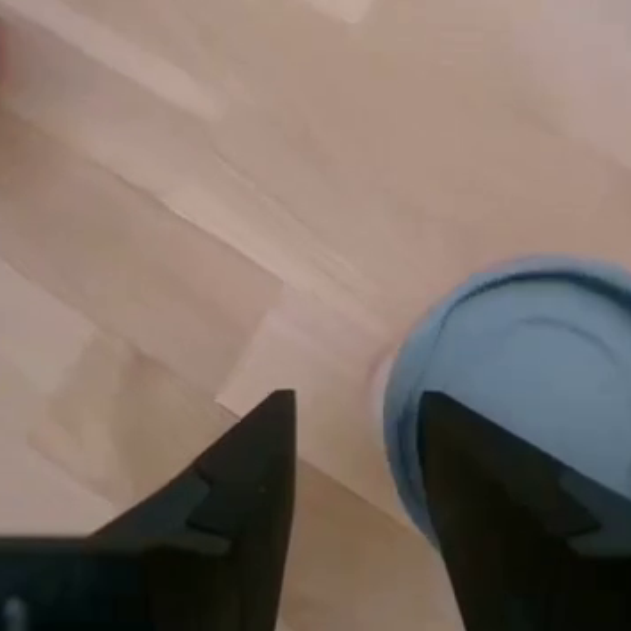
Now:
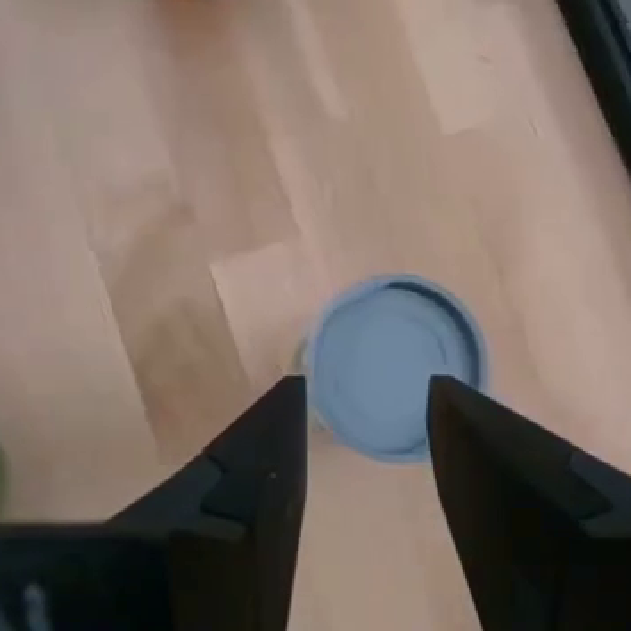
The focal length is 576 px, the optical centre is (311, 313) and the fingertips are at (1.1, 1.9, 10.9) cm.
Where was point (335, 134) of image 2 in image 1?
[247, 139]
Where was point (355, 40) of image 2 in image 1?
[162, 7]
